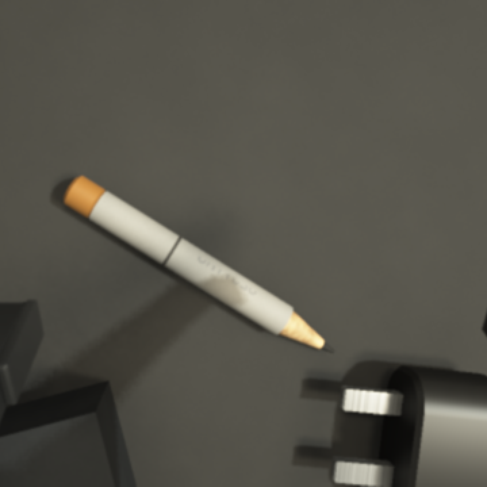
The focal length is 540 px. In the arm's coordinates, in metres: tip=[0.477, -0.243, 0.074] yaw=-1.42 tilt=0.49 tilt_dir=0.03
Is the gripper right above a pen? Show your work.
Pen: at (188, 261)
Spot straight below the gripper: (229, 280)
Error right in the image: about -0.012 m
Error up in the image: about 0.006 m
Image right, in the arm's axes = (cos(yaw), sin(yaw)) = (cos(-1.42), sin(-1.42)) = (0.150, -0.989)
Image up, in the arm's axes = (-sin(yaw), cos(yaw)) = (0.989, 0.150)
Move = error right * image right + error up * image up = -0.012 * (0.150, -0.989) + 0.006 * (0.989, 0.150) = (0.004, 0.013) m
Target = tip + move = (0.477, -0.243) + (0.004, 0.013) = (0.481, -0.230) m
Length of the move = sqrt(0.004^2 + 0.013^2) = 0.014 m
Lined up (within 0.02 m)? 0.014 < 0.02, so yes
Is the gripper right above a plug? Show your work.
Plug: at (432, 430)
Spot straight below the gripper: (229, 280)
Error right in the image: about 0.055 m
Error up in the image: about -0.042 m
Image right, in the arm's axes = (cos(yaw), sin(yaw)) = (cos(-1.42), sin(-1.42)) = (0.150, -0.989)
Image up, in the arm's axes = (-sin(yaw), cos(yaw)) = (0.989, 0.150)
Move = error right * image right + error up * image up = 0.055 * (0.150, -0.989) + (-0.042) * (0.989, 0.150) = (-0.033, -0.061) m
Target = tip + move = (0.477, -0.243) + (-0.033, -0.061) = (0.444, -0.304) m
Length of the move = sqrt((-0.033)^2 + (-0.061)^2) = 0.069 m
Lined up (within 0.02 m)? 0.069 >= 0.02, so no
